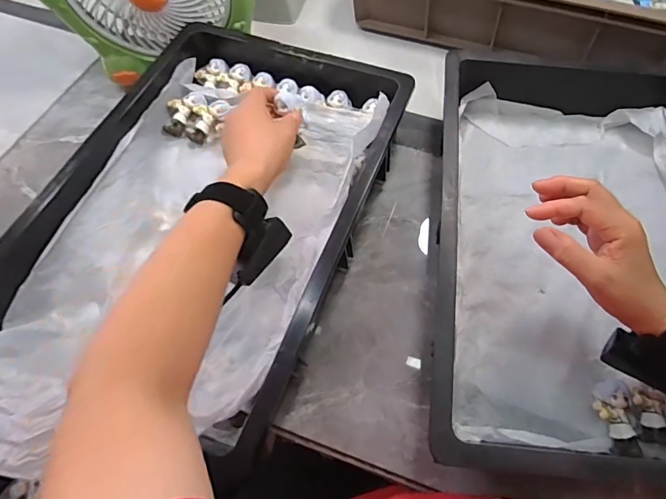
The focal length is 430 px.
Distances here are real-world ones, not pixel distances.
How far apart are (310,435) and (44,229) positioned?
1.080ft

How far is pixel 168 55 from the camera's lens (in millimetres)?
543

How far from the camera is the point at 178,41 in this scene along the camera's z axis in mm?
546

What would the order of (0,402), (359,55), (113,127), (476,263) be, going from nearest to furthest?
(0,402) → (476,263) → (113,127) → (359,55)

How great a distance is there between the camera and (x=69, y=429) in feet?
0.879

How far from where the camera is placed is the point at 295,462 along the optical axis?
0.528 m

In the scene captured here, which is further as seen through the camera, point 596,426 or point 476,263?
point 476,263

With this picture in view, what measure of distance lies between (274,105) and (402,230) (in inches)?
7.90

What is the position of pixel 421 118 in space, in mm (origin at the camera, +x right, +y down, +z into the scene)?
(124, -181, 573)

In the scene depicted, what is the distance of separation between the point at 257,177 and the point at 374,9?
39.4 centimetres

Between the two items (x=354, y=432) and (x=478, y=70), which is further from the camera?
(x=478, y=70)

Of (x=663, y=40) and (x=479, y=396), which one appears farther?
(x=663, y=40)

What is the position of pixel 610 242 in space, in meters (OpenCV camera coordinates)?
(0.214, -0.004, 0.305)

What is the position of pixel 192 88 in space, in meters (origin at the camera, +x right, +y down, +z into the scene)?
(-0.171, -0.203, 0.561)

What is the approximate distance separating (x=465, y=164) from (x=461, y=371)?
253mm

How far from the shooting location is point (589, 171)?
49.2cm

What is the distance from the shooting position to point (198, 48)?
557 millimetres

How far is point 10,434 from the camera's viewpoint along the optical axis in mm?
372

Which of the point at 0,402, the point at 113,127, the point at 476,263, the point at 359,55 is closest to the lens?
the point at 0,402

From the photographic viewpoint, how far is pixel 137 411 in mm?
275

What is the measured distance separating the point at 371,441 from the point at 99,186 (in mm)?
384

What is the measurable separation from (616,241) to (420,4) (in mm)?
445

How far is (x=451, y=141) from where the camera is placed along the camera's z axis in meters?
0.444
